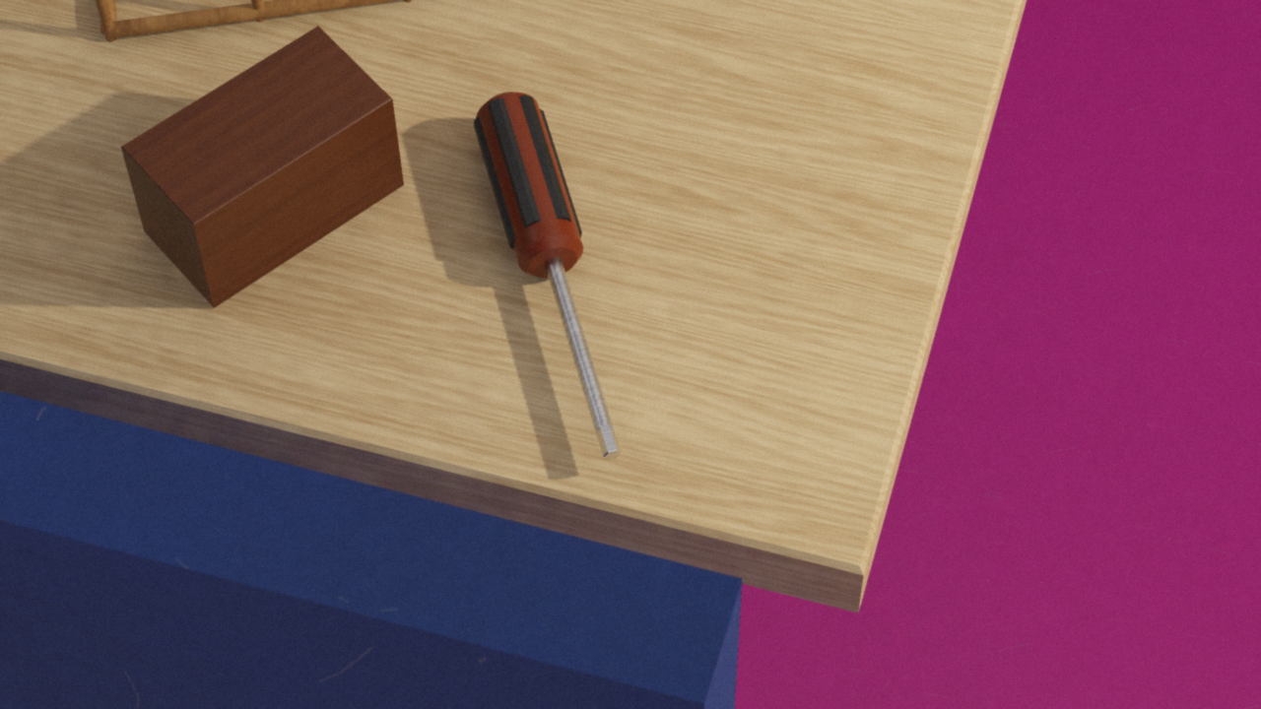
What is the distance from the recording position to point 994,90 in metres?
0.95

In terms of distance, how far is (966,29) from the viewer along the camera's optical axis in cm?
96.5

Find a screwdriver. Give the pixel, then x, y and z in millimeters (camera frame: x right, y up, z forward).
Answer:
(541, 224), at (-30, 44, 888)

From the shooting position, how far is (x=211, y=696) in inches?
15.77

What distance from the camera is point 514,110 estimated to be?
91.5 cm

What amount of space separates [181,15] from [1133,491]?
3.133 ft

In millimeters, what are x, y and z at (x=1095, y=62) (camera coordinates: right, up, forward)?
(347, 218, 1949)

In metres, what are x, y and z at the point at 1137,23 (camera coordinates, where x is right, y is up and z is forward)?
(0.382, 0.250, 1.970)

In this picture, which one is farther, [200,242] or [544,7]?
[544,7]

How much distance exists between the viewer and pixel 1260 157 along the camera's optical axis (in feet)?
6.23

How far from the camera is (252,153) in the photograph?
0.87 m

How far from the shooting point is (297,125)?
880 mm

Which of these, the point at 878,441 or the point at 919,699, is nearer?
the point at 878,441

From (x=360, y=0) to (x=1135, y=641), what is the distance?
891 mm

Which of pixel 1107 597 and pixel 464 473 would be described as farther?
pixel 1107 597

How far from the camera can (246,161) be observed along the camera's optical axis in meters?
0.87

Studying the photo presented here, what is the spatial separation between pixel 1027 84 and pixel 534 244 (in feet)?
3.65

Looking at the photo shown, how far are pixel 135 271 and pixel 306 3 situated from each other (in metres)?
0.13
